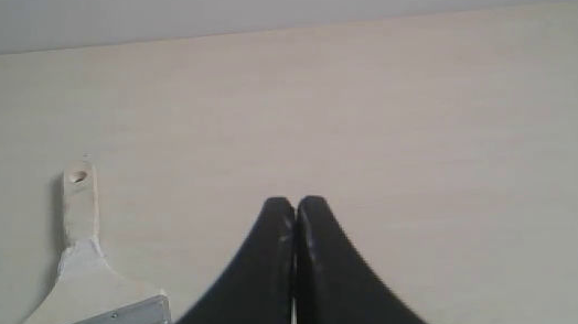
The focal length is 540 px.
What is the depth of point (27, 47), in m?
0.674
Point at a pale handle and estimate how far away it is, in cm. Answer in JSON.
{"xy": [79, 177], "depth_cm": 44.8}
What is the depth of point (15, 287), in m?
0.355
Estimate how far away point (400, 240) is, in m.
0.371
